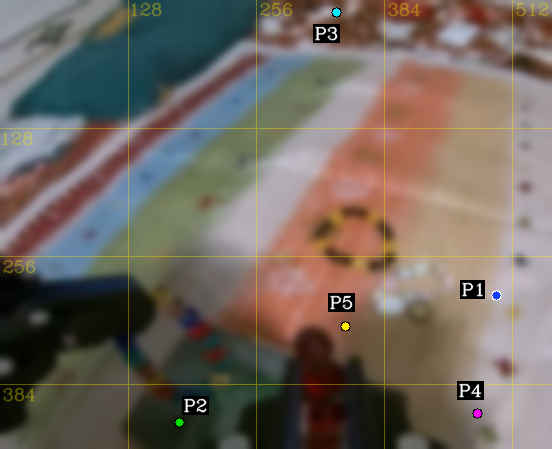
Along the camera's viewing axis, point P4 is 213 mm out.
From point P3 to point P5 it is 917 mm.
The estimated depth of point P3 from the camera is 926 mm.
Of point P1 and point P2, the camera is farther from point P1.
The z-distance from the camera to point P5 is 292 mm.
